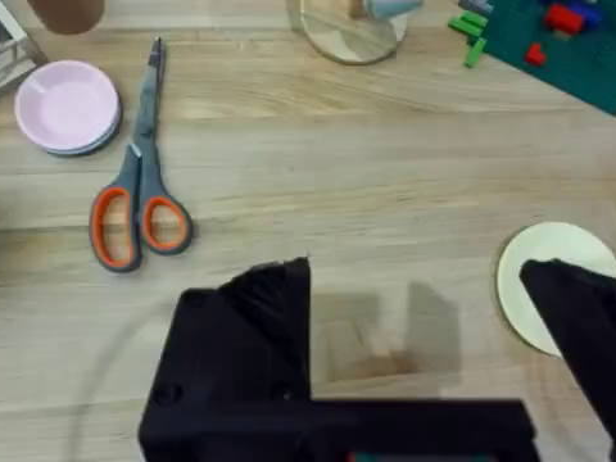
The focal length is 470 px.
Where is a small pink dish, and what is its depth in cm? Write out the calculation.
Location: (66, 105)
Endpoints: (14, 107), (121, 107)
Apparent size = 121 − 14 = 107 px
Physical size ≈ 8.4 cm
Depth = focal length × physical size ÷ apparent size = 470 × 8.4 ÷ 107 = 36.9 cm
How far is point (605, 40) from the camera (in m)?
0.467
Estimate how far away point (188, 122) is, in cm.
40.7
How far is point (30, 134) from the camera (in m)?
0.375
